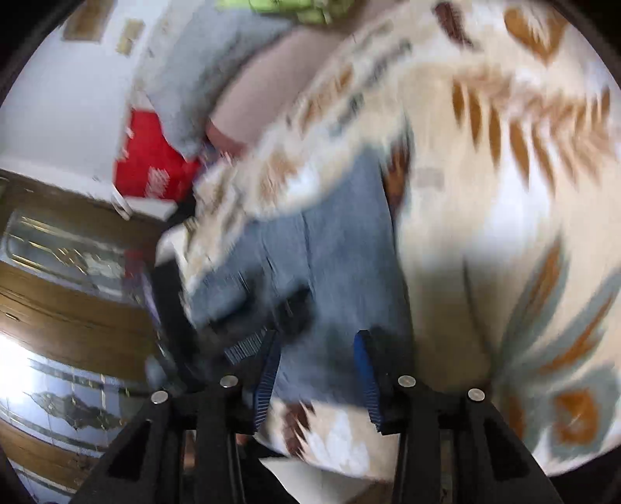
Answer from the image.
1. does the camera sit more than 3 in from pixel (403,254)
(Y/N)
Y
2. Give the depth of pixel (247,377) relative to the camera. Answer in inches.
3.2 in
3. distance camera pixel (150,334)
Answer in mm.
1052 mm
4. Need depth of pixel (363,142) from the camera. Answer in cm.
23.2 cm
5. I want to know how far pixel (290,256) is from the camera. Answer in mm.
263 mm
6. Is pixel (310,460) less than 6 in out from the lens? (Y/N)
N
